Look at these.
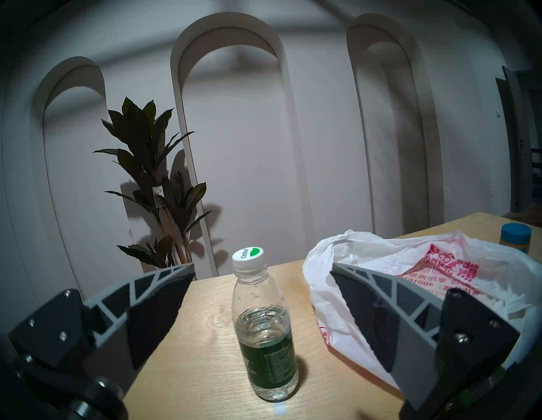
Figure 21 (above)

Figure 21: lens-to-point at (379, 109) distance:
1.68 m
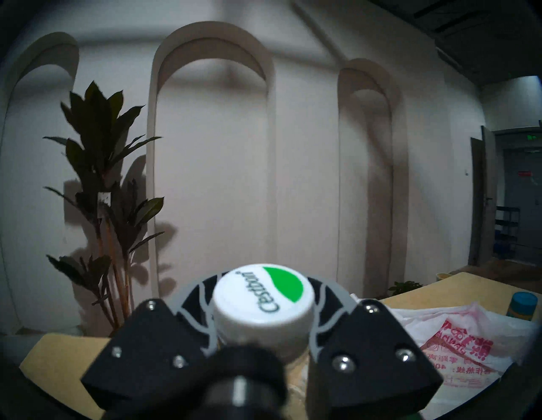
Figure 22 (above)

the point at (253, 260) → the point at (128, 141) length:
1.14 m
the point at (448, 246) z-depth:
2.03 m
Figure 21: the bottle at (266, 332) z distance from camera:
0.19 m
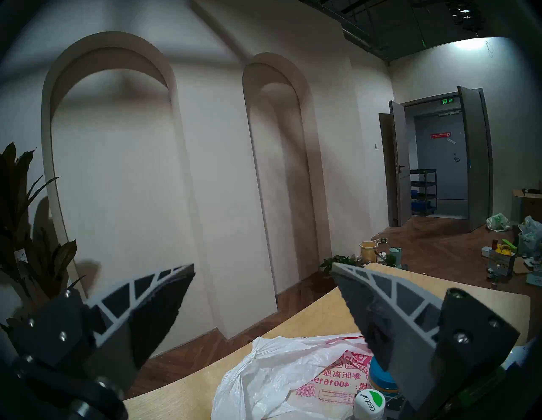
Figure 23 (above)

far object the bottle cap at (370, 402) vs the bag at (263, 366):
The bag
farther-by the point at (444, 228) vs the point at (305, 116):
0.97 m
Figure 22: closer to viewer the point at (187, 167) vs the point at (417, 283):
The point at (187, 167)
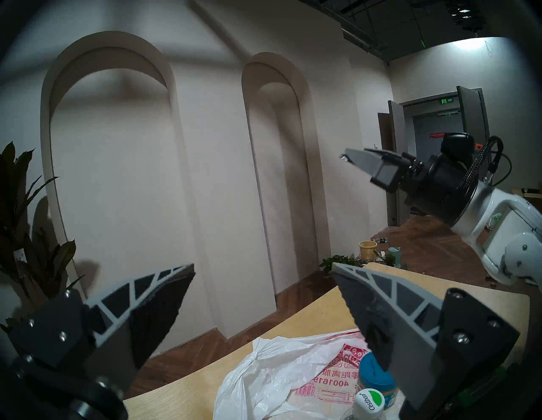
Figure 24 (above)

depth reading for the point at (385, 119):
3.49 m
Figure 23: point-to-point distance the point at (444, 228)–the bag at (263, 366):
3.99 m
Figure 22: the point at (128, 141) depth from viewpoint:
1.10 m
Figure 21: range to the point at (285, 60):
1.38 m
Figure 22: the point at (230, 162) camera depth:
1.47 m
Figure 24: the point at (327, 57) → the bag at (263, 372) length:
2.77 m
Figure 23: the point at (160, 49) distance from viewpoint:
1.13 m
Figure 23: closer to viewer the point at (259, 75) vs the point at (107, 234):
The point at (107, 234)
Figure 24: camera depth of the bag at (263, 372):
0.36 m
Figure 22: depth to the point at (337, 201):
1.53 m
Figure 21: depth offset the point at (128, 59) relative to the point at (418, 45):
-0.25 m
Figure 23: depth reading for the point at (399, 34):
3.35 m
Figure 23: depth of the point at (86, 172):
1.10 m
